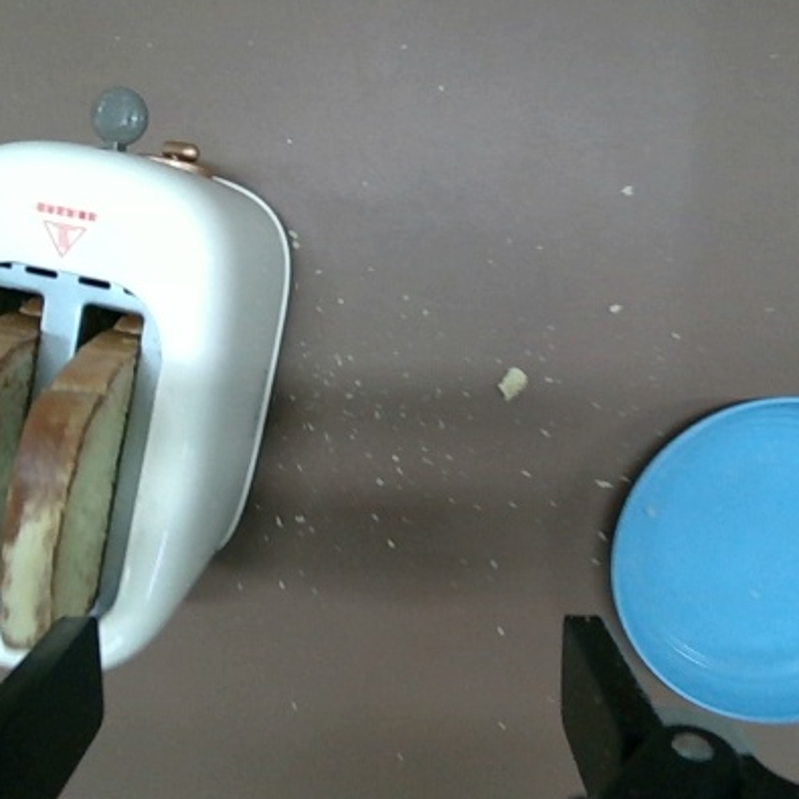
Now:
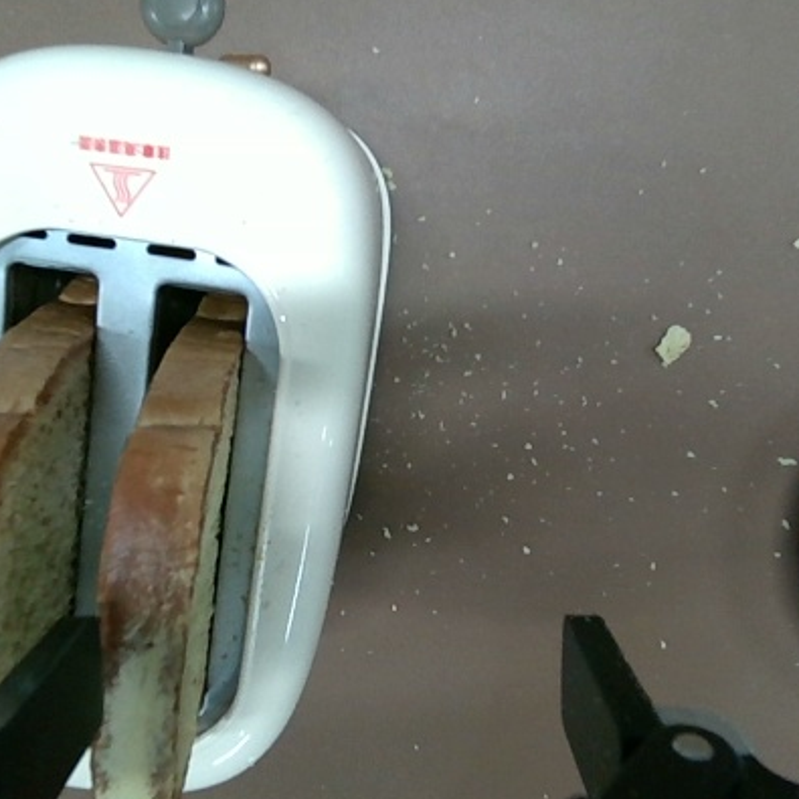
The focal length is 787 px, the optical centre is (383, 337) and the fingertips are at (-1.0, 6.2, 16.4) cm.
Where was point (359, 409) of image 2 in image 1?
[246, 413]
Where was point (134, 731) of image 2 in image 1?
[26, 576]
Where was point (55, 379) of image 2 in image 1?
[5, 360]
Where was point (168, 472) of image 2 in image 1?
[62, 415]
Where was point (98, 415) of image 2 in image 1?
[36, 391]
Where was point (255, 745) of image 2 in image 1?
[129, 641]
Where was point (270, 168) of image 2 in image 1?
[162, 232]
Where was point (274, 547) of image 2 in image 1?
[149, 491]
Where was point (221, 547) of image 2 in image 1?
[115, 492]
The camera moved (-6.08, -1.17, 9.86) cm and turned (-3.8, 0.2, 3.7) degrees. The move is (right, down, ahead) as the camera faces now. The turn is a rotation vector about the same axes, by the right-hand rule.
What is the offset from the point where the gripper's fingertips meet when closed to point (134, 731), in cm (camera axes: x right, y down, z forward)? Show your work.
Same point in image 1: (26, 576)
Lens distortion: small
Corrected for the turn = (26, 576) rotated by (3.8, -0.2, -3.7) degrees = (44, 542)
Parallax in y = 542 - 731 = -189 px
Pixels from centre = 542 - 337 = 205 px
Depth = (focal length * move down - pixels from centre * move ahead) / parallax = (787 * (-1.17) - 205 * 9.86) / (-189) = (-920.79 - 2021.3) / (-189) = -2942.09 / (-189) = 15.6 cm
Right of the camera = (x - centre x) * depth / focal length = (134 - 383) * 15.6 / 787 = -4.9 cm
Down from the camera = (y - centre y) * depth / focal length = (731 - 337) * 15.6 / 787 = 7.8 cm
Offset = (right, down, depth) - fingertips = (-4.9, 7.8, 15.6) - (-1.0, 6.2, 16.4) = (-3.9, 1.6, -0.8) cm
If I closed now, would that point be between the fingertips? maybe
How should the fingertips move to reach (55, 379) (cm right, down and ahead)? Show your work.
Same point in image 1: (5, 360)
Lens distortion: small
Corrected for the turn = (5, 360) rotated by (3.8, -0.2, -3.7) degrees = (2, 332)
Parallax in x = 2 - 55 = -53 px
Pixels from centre = 2 - 383 = -381 px
Depth = (focal length * move right - pixels from centre * move ahead) / parallax = (787 * (-6.08) - (-381) * 9.86) / (-53) = (-4784.96 - (-3756.66)) / (-53) = -1028.3 / (-53) = 19.4 cm
Right of the camera = (x - centre x) * depth / focal length = (55 - 383) * 19.4 / 787 = -8.1 cm
Down from the camera = (y - centre y) * depth / focal length = (379 - 337) * 19.4 / 787 = 1.0 cm
Offset = (right, down, depth) - fingertips = (-8.1, 1.0, 19.4) - (-1.0, 6.2, 16.4) = (-7.1, -5.2, 3.0) cm
If I closed now, would that point be between the fingertips? no
